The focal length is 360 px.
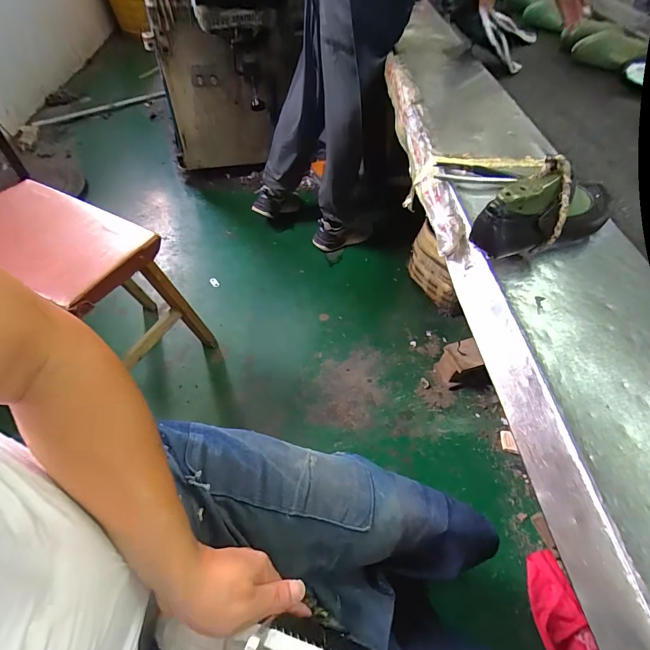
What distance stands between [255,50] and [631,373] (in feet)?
5.246

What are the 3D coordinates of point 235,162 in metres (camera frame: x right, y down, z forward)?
(-0.464, -0.844, 1.858)

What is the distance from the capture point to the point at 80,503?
0.298 meters

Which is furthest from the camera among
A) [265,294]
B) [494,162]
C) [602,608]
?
[265,294]

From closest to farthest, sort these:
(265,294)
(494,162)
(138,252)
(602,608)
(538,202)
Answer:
(602,608), (538,202), (494,162), (138,252), (265,294)

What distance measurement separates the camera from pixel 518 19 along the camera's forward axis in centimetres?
156.3

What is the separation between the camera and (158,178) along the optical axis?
183.7 cm

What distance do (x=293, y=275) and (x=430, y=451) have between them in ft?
2.591

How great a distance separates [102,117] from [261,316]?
5.972 ft

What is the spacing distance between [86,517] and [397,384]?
0.927 m

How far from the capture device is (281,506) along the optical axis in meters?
0.393

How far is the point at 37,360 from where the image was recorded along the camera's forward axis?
0.253 meters

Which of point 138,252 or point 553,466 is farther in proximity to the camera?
point 138,252

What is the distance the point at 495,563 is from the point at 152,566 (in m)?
0.827

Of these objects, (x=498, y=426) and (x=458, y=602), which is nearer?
(x=458, y=602)

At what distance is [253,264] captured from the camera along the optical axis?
1.401m

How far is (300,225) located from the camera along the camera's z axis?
1.507 meters

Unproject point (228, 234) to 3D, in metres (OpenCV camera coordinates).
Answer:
(-0.398, -0.371, 1.474)

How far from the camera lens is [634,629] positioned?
0.245 metres

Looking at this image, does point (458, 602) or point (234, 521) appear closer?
point (234, 521)

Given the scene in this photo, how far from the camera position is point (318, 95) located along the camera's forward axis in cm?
139.8

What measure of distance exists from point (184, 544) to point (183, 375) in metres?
0.834

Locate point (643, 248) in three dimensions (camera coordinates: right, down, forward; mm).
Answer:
(506, -122, 569)
